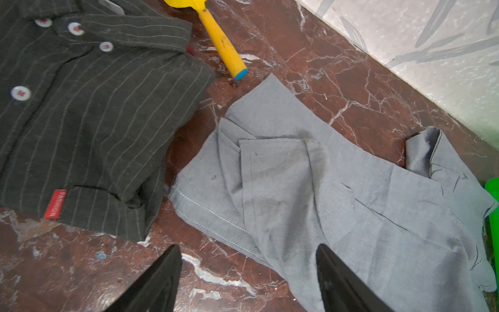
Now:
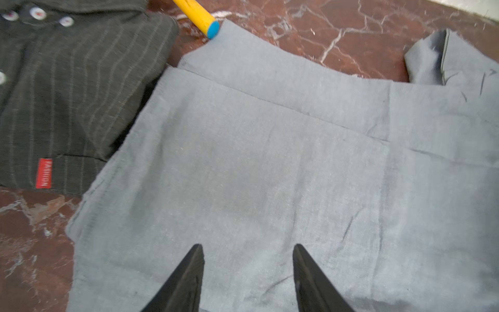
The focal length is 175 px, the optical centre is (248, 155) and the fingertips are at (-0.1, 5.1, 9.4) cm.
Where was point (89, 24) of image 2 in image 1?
[129, 55]
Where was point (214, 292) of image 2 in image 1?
out of view
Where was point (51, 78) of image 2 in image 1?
[84, 111]
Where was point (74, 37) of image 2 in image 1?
[115, 72]
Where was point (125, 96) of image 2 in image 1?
[157, 145]
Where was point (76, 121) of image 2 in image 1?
[97, 152]
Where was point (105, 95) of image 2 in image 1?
[136, 138]
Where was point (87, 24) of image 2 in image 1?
[128, 55]
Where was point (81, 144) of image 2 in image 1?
[97, 175]
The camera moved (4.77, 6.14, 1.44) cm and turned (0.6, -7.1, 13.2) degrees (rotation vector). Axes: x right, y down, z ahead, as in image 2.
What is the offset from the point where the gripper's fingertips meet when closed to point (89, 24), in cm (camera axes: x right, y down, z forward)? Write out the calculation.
Same point in image 1: (129, 55)
Lens distortion: small
With the camera's turn undone = (129, 55) rotated by (-0.6, 7.1, -13.2) degrees = (141, 90)
Parallax in y = 90 − 24 = 66 px
Pixels from centre = 90 − 155 = -65 px
Depth = (focal length × move down − pixels from centre × move ahead) ÷ parallax = (175 × 6.14 − (-65) × 1.44) ÷ 66 = (1074.5 − (-93.6)) ÷ 66 = 1168.1 ÷ 66 = 17.7 cm
Right of the camera ≈ -16.2 cm
Down from the camera ≈ -12.5 cm
Offset = (right, down, depth) − fingertips = (-16.2, -12.5, 17.7) − (-0.1, 5.1, 9.4) = (-16.1, -17.6, 8.3) cm
Is that point where the fingertips would close? no
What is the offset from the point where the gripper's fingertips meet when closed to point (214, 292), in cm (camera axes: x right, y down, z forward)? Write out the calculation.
Same point in image 1: out of view, so can't triangulate
Depth ≈ 18.2 cm
Right of the camera ≈ -3.5 cm
Down from the camera ≈ 13.3 cm
Offset = (right, down, depth) − fingertips = (-3.5, 13.3, 18.2) − (-0.1, 5.1, 9.4) = (-3.4, 8.2, 8.8) cm
Is that point where the fingertips would close? no
